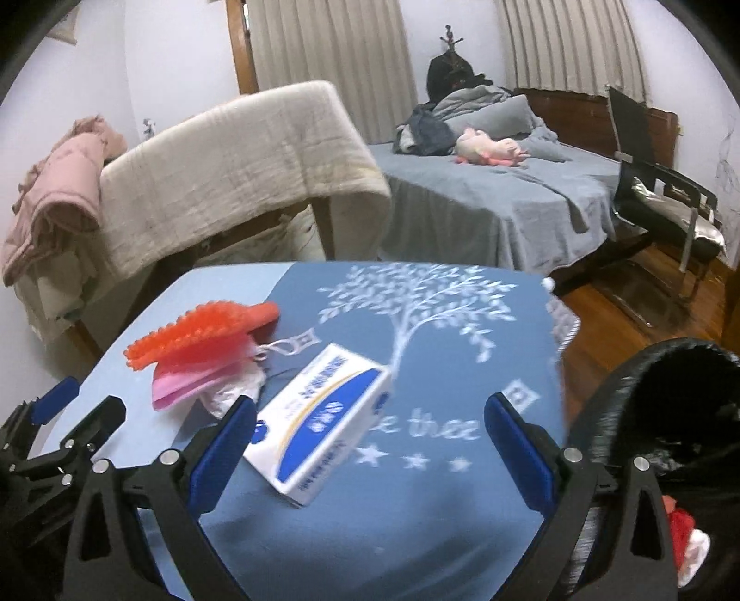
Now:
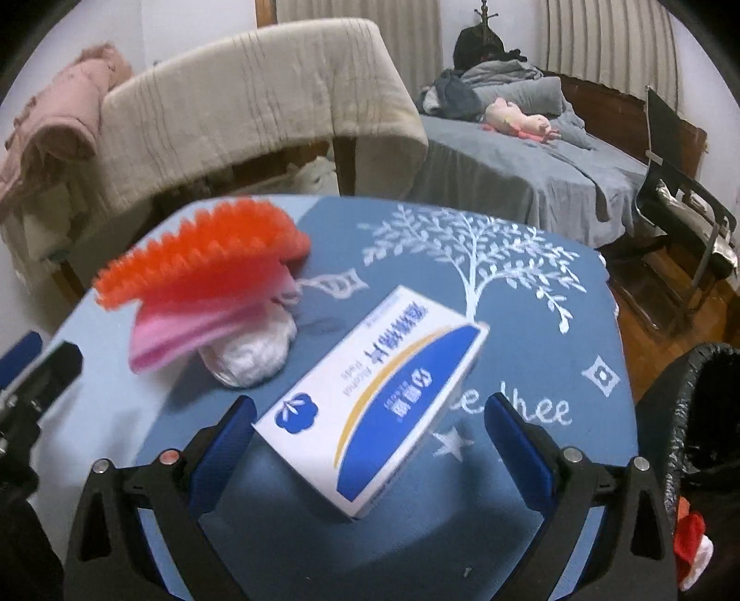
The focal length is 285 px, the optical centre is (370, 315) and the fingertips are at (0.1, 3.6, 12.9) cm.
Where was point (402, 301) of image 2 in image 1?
[329, 355]
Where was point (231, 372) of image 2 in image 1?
[221, 409]
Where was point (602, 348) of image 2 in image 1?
[524, 370]
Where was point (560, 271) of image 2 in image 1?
[490, 306]
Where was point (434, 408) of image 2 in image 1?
[340, 428]
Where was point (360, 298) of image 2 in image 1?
[308, 353]
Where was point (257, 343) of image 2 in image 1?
[236, 389]
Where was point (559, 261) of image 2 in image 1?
[492, 296]
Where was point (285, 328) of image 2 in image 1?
[256, 378]
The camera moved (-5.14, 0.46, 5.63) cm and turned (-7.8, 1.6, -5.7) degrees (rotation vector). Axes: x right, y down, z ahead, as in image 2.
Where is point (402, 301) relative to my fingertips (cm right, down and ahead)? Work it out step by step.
Same point in image 1: (329, 355)
Lens distortion: small
With the camera's turn undone = (329, 355) rotated by (7.8, -1.6, 5.7) degrees = (319, 311)
Parallax in x = 319 − 402 = -83 px
Pixels from centre = 319 − 370 = -51 px
Depth = (focal length × move right − pixels from centre × move ahead) / parallax = (285 × (-5.14) − (-51) × 5.63) / (-83) = (-1464.9 − (-287.13)) / (-83) = -1177.77 / (-83) = 14.2 cm
Right of the camera = (x − centre x) × depth / focal length = (402 − 370) × 14.2 / 285 = 1.6 cm
Down from the camera = (y − centre y) × depth / focal length = (301 − 315) × 14.2 / 285 = -0.7 cm
From the fingertips = (right, down, depth) − fingertips = (1.6, -0.7, 14.2) − (0.1, 3.6, 12.9) = (1.5, -4.3, 1.3) cm
Would closing now pinch that exact spot? no
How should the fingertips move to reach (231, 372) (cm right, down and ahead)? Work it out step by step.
Same point in image 1: (221, 409)
Lens distortion: too large to triangulate
Depth ≈ 13.6 cm
Right of the camera ≈ -7.3 cm
Down from the camera ≈ 3.0 cm
From the fingertips = (right, down, depth) − fingertips = (-7.3, 3.0, 13.6) − (0.1, 3.6, 12.9) = (-7.4, -0.6, 0.7) cm
Would closing now pinch that exact spot? no
